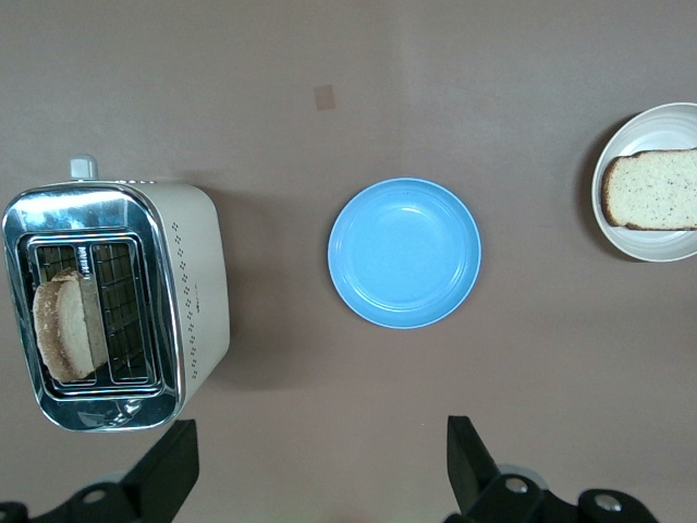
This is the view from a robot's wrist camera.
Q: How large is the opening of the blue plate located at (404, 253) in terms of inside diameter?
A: about 0.185 metres
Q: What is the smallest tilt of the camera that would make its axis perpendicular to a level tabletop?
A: about 10 deg
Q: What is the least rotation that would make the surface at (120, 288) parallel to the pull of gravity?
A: about 26 deg
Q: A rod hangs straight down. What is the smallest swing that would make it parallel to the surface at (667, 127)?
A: about 80 deg
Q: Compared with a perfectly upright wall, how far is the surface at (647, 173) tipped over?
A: about 88 deg
